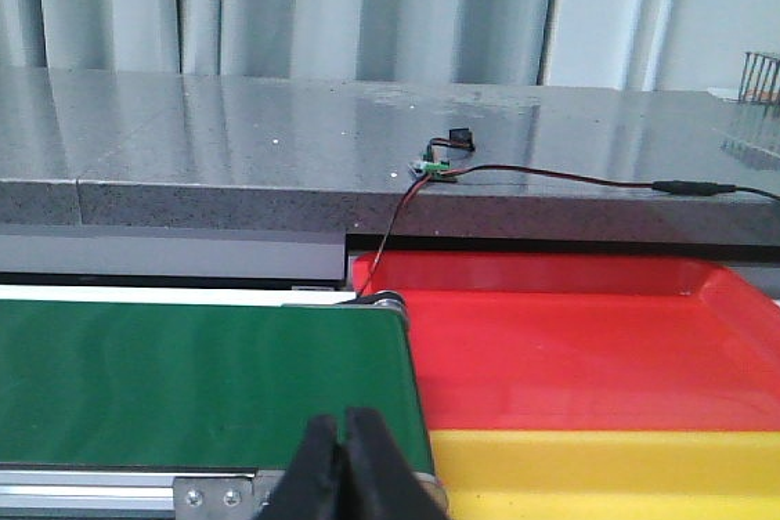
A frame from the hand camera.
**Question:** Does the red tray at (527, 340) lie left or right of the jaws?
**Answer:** The red tray lies to the gripper's right.

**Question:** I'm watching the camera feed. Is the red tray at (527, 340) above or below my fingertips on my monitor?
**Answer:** In the photo, the red tray at (527, 340) is above the fingertips.

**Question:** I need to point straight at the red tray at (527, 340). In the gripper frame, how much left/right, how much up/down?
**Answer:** To line the gripper up with the red tray at (527, 340) in its own frame, it should move 14.2 centimetres right and 15.9 centimetres down.

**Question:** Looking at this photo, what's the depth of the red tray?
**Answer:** In this image, the depth of the red tray is roughly 52.9 centimetres.

